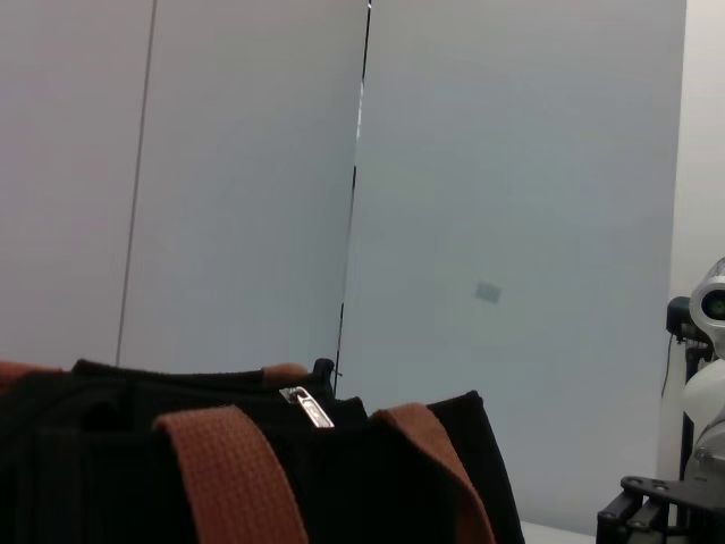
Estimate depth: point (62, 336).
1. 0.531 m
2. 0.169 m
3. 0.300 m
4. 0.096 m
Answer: 1
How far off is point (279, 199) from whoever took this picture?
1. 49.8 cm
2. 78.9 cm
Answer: 2
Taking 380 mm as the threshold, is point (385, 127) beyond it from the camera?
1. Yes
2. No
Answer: 1
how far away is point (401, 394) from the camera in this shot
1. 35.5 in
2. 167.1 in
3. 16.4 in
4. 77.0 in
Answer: 1
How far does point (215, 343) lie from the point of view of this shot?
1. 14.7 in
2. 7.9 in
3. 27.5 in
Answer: 3
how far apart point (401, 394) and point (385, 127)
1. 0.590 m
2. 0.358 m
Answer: 2
